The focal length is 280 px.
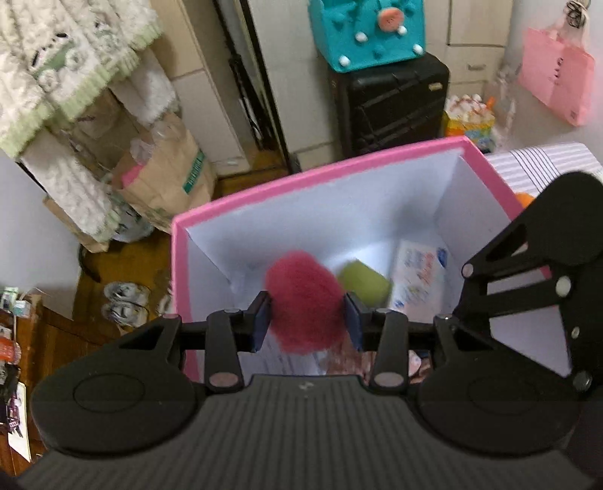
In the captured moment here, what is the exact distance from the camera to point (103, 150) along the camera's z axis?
2.914 ft

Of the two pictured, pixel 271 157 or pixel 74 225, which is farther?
pixel 271 157

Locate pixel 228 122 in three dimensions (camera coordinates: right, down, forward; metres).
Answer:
(-0.300, -0.441, 1.040)

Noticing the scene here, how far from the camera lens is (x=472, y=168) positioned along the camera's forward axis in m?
0.170

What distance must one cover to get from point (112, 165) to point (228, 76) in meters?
0.601

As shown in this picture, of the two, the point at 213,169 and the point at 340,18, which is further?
the point at 213,169

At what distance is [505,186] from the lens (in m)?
0.144

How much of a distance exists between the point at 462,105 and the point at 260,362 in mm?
1267

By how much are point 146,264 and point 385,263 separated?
44.66 inches

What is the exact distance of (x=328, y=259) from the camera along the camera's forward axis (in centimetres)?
24.6

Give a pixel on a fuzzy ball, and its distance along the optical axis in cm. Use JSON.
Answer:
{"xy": [303, 302], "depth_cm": 13.9}

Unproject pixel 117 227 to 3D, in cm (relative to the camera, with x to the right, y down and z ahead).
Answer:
(-49.2, -1.5, 62.5)

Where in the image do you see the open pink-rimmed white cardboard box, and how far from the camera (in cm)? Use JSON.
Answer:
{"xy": [264, 189], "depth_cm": 16.5}

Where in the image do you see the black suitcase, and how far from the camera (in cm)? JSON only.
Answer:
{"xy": [392, 106], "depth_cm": 72.8}

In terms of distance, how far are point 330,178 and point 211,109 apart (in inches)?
38.73

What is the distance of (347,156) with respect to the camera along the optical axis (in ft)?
3.089

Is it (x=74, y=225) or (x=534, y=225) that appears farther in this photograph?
(x=74, y=225)

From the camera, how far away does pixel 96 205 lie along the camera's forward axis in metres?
0.546

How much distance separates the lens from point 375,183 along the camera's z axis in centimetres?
18.0

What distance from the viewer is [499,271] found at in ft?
0.350
